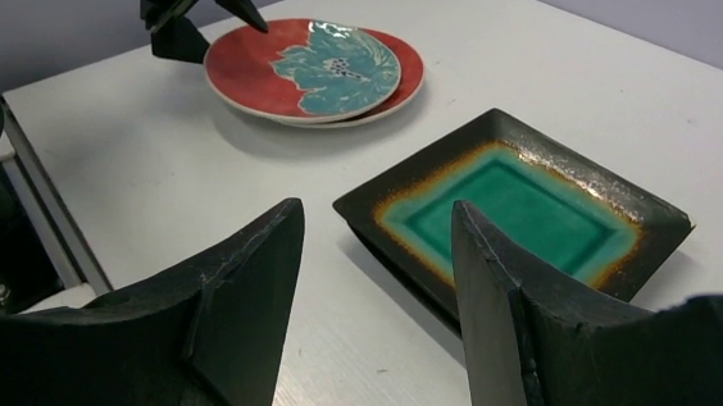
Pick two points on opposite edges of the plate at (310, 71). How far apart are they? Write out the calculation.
Actual span ~ 20.9 cm
Edges: (207, 71), (399, 71)
Span in the image = 399 - 207 = 192 px
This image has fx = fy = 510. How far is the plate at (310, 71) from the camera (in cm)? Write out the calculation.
Depth = focal length * actual span / span in the image = 510 * 20.9 / 192 = 55.5 cm
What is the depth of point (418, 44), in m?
0.679
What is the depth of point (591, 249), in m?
0.382
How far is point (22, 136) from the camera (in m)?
0.522
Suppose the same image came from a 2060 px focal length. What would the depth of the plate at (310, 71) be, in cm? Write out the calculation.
Depth = focal length * actual span / span in the image = 2060 * 20.9 / 192 = 224.2 cm
